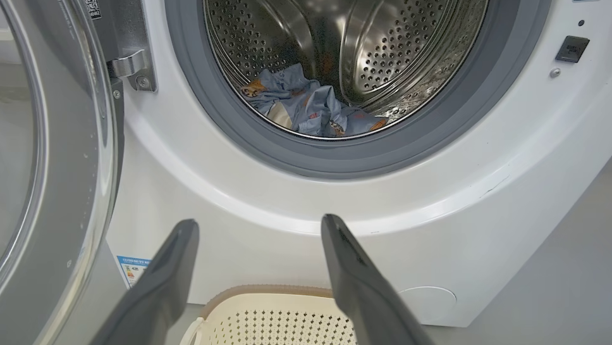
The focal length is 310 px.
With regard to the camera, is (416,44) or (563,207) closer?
(563,207)

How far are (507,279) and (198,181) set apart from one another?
430 mm

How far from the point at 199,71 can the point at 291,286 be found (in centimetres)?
29.2

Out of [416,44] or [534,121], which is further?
[416,44]

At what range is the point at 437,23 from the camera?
0.538 metres

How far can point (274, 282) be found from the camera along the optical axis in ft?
1.451

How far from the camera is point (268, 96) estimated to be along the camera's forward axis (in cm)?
51.5

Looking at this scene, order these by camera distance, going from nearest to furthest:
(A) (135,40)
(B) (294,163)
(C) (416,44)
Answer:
(A) (135,40), (B) (294,163), (C) (416,44)

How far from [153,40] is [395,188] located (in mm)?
295

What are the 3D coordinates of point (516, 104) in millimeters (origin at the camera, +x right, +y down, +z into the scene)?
(197, -64, 312)

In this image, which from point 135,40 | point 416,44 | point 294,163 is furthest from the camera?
point 416,44

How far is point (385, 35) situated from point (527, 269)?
0.545 meters

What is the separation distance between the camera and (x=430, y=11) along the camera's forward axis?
1.761ft

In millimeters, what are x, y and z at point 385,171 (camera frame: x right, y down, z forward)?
(86, -1, 356)

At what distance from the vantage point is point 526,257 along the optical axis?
420mm

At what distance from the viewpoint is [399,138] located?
1.137 ft

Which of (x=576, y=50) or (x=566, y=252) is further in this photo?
(x=566, y=252)

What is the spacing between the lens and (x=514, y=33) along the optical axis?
272mm

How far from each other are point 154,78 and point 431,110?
282 mm

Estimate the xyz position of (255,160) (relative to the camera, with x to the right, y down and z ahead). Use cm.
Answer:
(-5.8, -1.3, 33.9)

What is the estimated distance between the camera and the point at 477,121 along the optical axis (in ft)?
1.066

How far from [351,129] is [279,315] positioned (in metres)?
0.277

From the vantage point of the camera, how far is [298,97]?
47.6cm
